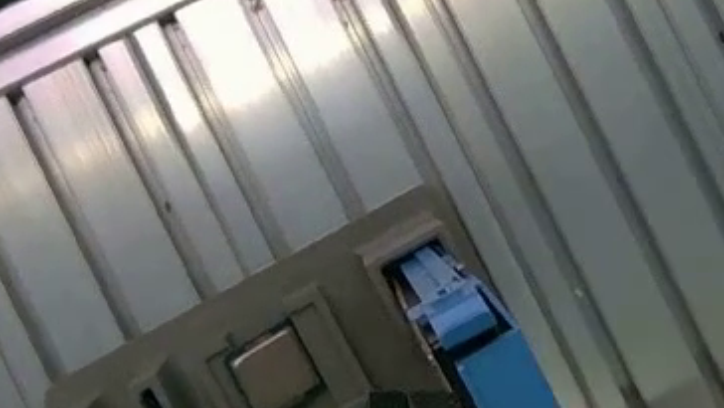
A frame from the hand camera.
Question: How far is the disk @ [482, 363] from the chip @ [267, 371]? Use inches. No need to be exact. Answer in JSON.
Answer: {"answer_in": 6}

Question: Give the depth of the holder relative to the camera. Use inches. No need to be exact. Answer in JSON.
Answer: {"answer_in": 14}

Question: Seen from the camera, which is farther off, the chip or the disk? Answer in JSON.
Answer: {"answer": "chip"}

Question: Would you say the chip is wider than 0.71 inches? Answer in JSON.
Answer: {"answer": true}

